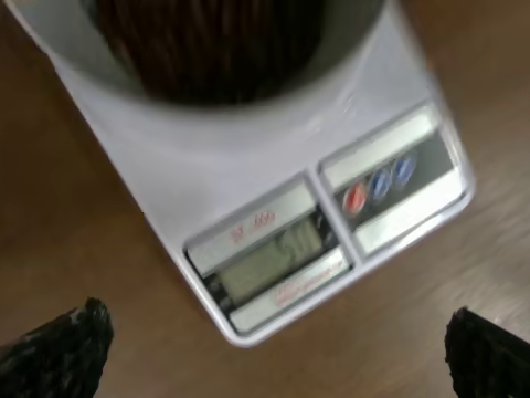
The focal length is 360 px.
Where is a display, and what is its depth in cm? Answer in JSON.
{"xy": [281, 254], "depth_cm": 17.4}
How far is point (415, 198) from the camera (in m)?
0.185
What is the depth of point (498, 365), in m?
0.074
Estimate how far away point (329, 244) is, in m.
0.179
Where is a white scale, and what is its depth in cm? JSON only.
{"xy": [288, 188], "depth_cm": 17.1}
